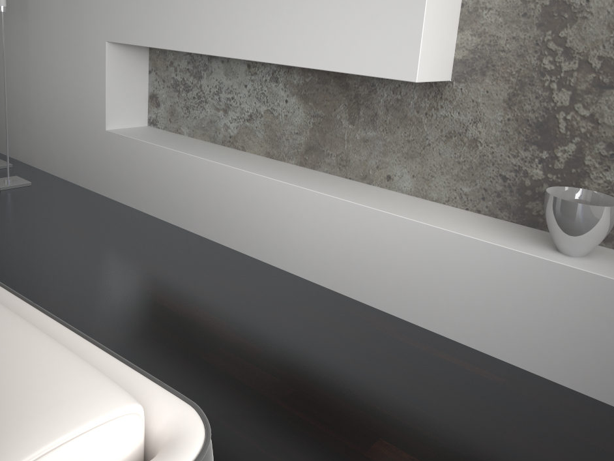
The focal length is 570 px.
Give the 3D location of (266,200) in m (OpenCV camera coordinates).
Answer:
(-0.17, -0.13, 2.49)

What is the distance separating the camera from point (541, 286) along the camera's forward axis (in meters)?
1.84

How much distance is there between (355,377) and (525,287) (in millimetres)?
612

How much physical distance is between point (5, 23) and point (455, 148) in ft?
10.1

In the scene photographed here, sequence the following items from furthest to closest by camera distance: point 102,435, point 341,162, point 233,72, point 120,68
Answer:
point 120,68 > point 233,72 > point 341,162 > point 102,435

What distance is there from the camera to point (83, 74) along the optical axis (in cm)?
316

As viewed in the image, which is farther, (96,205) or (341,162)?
(96,205)

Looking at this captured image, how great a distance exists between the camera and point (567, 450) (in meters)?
1.60

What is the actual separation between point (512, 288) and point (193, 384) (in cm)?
104

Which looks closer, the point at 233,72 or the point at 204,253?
the point at 204,253

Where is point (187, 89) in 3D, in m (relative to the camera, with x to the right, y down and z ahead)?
(-0.66, -0.77, 3.07)

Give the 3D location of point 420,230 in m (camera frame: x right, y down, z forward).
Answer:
(0.40, 0.00, 2.06)

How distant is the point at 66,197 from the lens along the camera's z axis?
3196 millimetres

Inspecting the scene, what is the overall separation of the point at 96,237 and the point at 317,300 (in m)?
1.12

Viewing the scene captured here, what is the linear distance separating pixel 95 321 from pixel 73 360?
1.52m

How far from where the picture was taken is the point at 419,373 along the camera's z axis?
1874mm

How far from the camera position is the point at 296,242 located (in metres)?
2.44

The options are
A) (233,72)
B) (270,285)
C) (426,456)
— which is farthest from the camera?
(233,72)

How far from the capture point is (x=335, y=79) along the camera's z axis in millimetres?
2465

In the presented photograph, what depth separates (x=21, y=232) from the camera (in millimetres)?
2666

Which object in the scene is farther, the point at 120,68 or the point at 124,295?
the point at 120,68

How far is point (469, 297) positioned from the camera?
2.01 m

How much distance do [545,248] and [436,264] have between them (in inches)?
14.3
